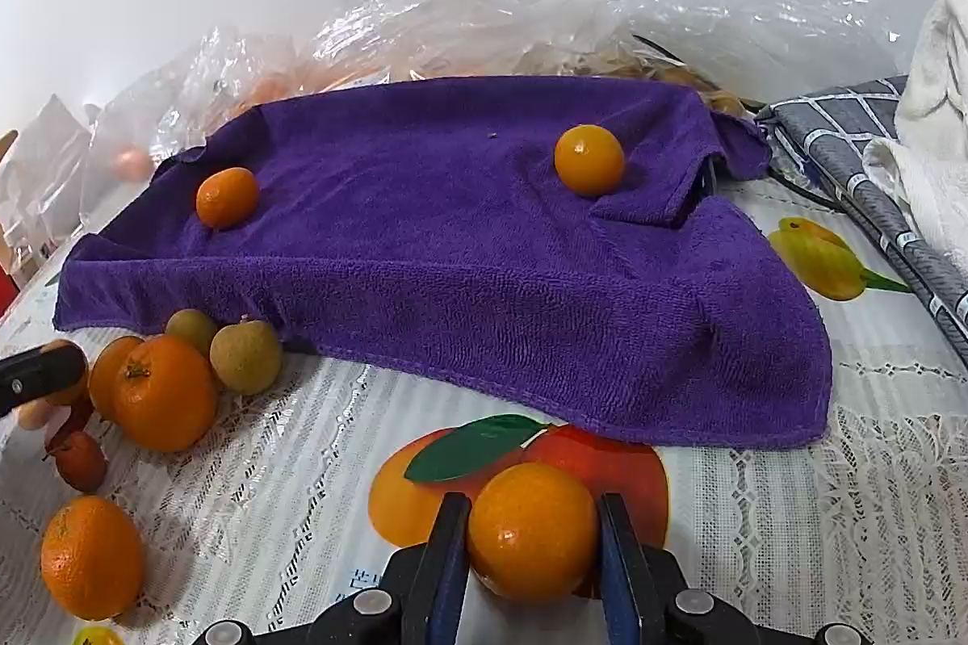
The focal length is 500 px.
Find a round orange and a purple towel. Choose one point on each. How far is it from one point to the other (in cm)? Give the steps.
Round orange: at (534, 525), depth ~ 10.0 cm
Purple towel: at (417, 234), depth ~ 21.2 cm
Offset across the image ~ 10.9 cm
Depth offset = 21.2 - 10.0 = 11.2 cm
Distance = sqrt(offset across the image**2 + depth offset**2) = sqrt(10.9**2 + 11.2**2) = 15.6 cm
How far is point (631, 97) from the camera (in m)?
0.254
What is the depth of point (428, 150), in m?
0.274
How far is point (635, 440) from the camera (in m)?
0.138
